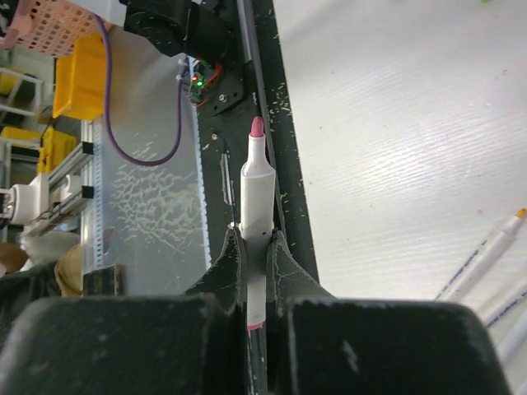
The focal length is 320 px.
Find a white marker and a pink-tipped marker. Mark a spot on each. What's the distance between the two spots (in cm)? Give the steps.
White marker: pixel (257, 202), depth ≈ 11.9 cm
Pink-tipped marker: pixel (257, 129), depth ≈ 10.7 cm
Difference across the image ≈ 2.4 cm
Depth difference = 11.9 − 10.7 = 1.2 cm
Straight-line distance = √(difference across the image² + depth difference²) = √(2.4² + 1.2²) = 2.7 cm
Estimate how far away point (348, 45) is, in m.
0.327
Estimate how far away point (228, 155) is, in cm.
42.8
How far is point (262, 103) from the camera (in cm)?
40.9
